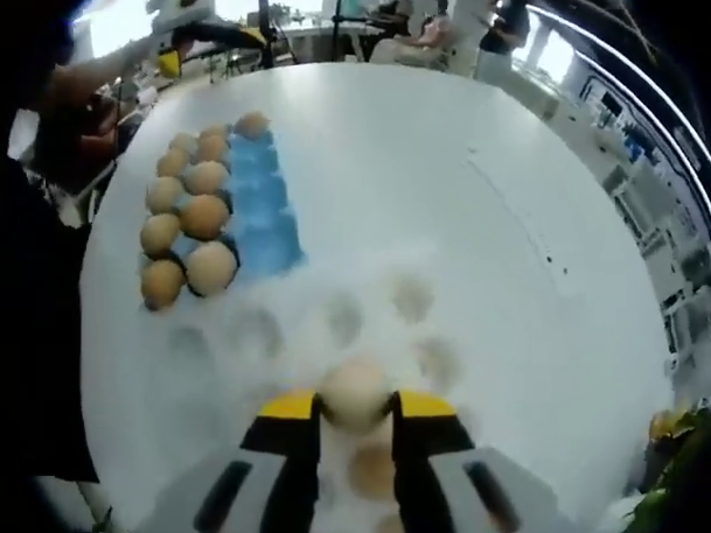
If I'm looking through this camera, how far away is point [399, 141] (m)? 0.298 m
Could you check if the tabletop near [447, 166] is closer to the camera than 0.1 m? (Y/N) N
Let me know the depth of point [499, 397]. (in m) 0.155 m
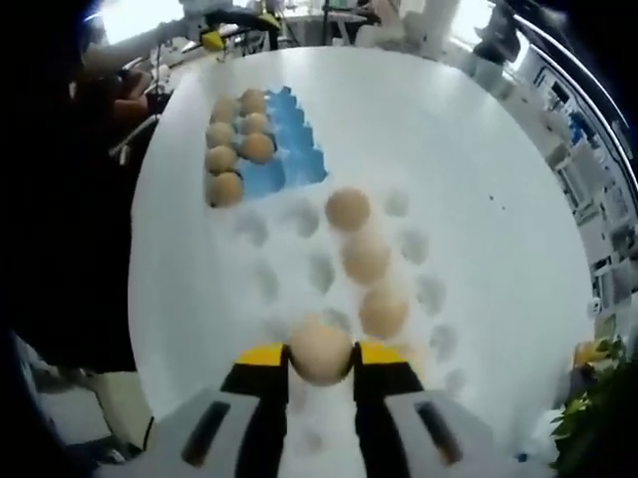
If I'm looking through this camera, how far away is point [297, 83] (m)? 0.341 m
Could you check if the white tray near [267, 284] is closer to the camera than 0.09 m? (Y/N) N
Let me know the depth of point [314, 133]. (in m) 0.243 m
